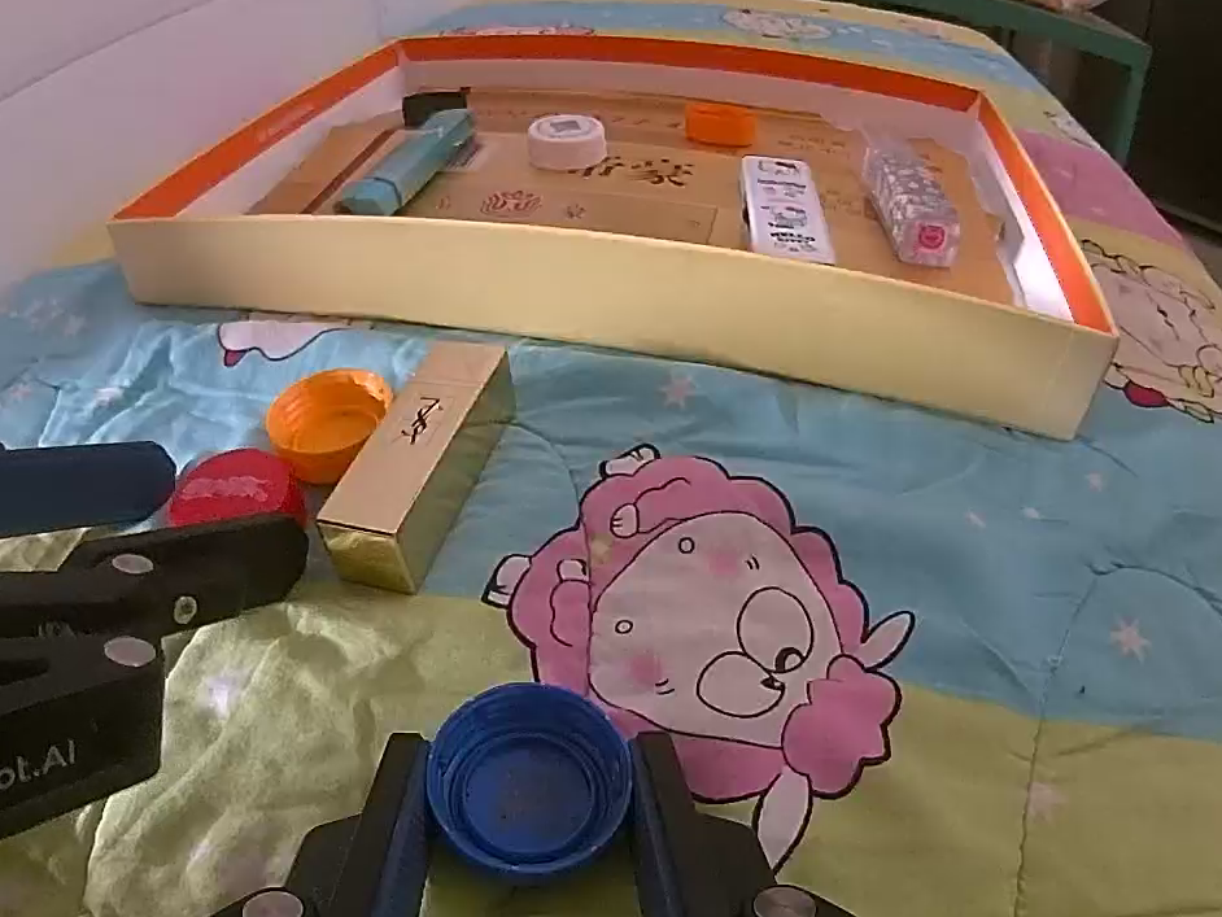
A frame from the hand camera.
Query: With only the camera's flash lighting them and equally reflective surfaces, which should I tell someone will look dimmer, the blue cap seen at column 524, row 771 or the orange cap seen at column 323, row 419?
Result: the orange cap
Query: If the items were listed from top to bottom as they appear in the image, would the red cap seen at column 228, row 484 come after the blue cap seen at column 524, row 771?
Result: no
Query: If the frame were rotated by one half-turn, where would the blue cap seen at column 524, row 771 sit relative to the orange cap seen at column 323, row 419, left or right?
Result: left
